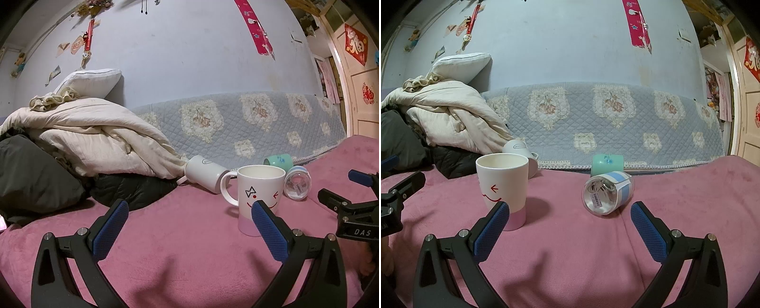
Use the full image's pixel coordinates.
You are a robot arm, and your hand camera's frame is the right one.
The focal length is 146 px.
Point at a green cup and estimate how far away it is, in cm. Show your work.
Location: (607, 163)
Edge pixels: (591, 166), (624, 162)
Size in the image = √((624 - 591)² + (166 - 162)²) = 33 px
Real size ≈ 9.1 cm
Depth = focal length × real size / size in the image = 146 × 9.1 / 33 = 40.3 cm
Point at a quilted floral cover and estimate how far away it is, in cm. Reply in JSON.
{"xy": [606, 118], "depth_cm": 57.4}
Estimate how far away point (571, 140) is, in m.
0.58
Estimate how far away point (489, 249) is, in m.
0.07
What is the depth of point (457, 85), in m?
0.40
